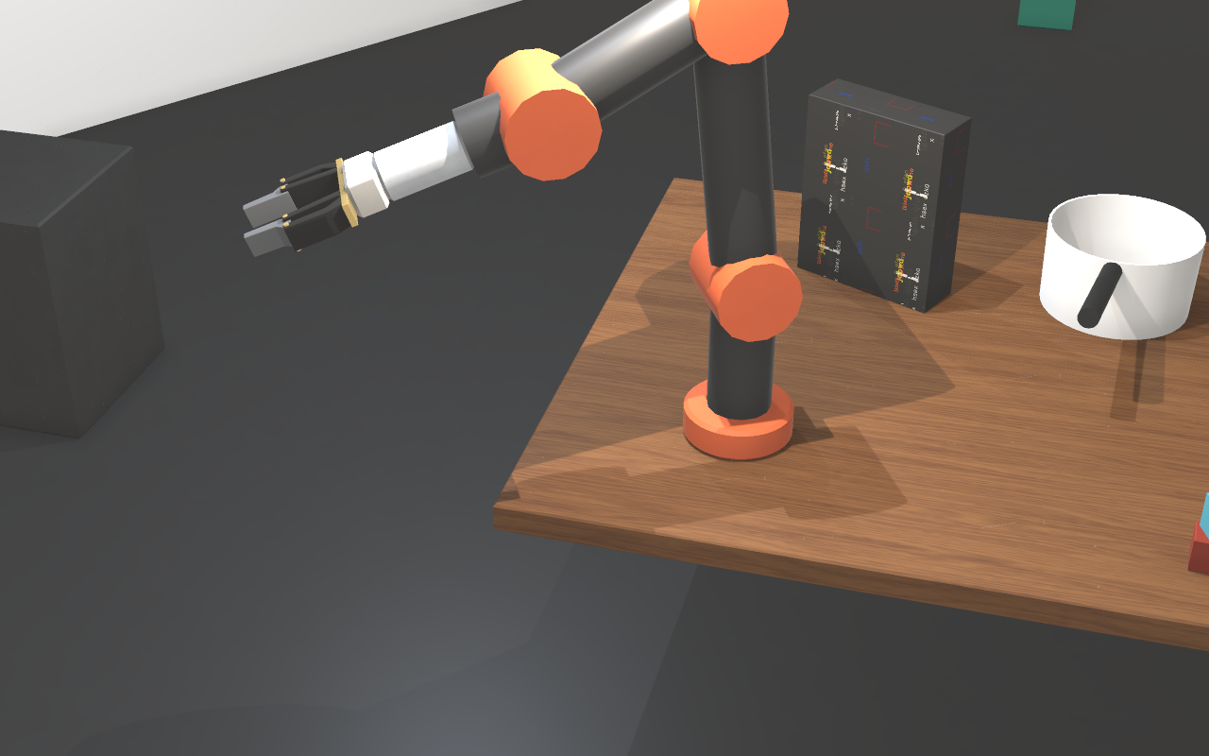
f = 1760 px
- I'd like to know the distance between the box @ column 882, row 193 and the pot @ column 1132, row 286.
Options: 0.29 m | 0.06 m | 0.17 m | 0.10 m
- 0.29 m
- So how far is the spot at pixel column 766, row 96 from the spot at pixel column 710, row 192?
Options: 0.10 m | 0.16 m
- 0.10 m
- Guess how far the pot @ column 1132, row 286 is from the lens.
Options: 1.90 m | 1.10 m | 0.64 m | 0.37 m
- 1.90 m
